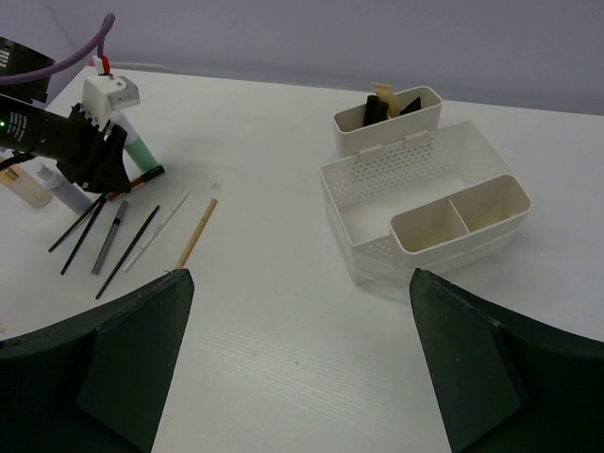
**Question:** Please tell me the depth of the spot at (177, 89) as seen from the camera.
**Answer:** 75.1 cm

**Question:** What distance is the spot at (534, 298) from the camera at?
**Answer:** 42.2 cm

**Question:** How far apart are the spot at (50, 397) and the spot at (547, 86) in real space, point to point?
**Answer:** 71.3 cm

